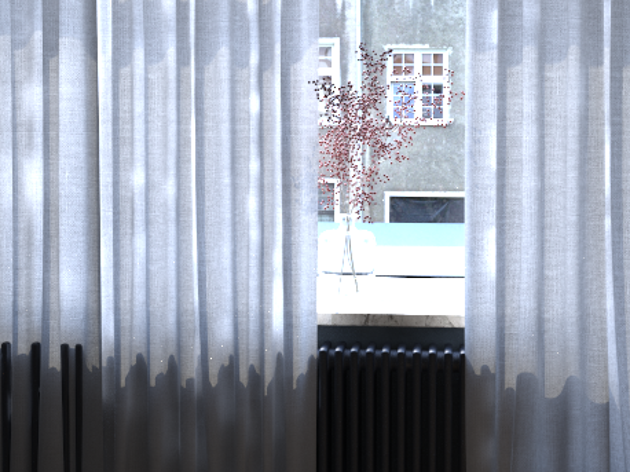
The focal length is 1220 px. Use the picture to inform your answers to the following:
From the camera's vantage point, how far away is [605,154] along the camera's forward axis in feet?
11.4

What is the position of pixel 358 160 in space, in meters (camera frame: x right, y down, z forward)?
(0.13, -0.23, 3.72)

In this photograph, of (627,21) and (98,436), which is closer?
(627,21)

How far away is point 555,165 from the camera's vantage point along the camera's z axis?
3449 mm

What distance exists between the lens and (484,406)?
358cm

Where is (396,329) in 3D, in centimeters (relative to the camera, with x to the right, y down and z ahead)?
(25, 28, 377)

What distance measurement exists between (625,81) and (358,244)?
930 mm

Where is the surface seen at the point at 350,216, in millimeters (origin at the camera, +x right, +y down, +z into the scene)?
(108, -61, 3766)

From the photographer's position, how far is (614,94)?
11.2 feet

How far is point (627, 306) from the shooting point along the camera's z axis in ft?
11.3

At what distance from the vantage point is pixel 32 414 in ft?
12.3

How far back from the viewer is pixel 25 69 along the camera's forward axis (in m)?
3.64

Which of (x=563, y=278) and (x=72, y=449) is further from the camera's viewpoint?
(x=72, y=449)

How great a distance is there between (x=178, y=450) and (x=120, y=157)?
35.2 inches

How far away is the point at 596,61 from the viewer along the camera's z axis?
340cm

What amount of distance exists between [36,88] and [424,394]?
1.51 m

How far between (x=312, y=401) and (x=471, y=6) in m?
1.25

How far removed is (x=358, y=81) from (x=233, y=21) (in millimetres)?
562

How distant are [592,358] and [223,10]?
146 centimetres

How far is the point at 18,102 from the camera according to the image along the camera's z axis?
12.0ft
